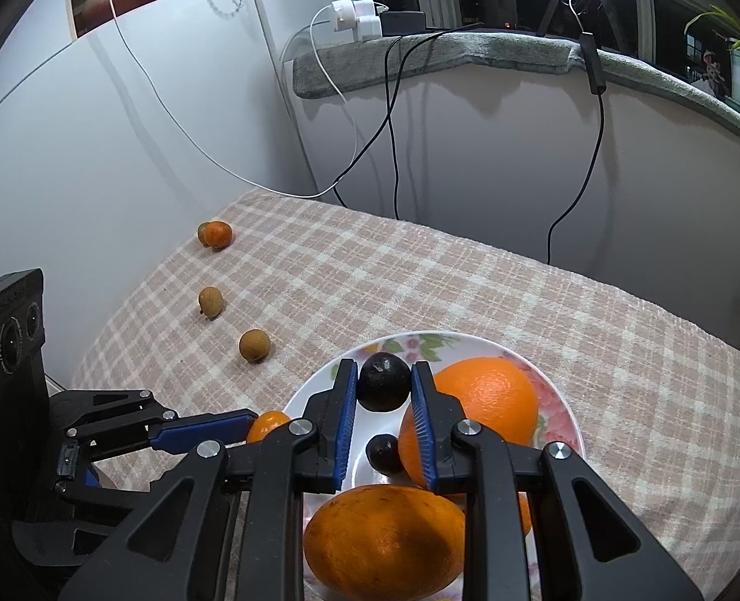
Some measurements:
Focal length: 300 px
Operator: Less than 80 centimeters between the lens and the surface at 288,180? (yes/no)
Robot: yes
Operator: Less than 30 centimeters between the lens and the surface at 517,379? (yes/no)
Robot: yes
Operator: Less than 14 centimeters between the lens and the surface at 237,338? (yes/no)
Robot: no
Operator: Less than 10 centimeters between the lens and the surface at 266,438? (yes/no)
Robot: yes
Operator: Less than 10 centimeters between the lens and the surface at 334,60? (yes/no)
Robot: no
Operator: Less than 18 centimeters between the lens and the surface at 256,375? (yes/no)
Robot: no
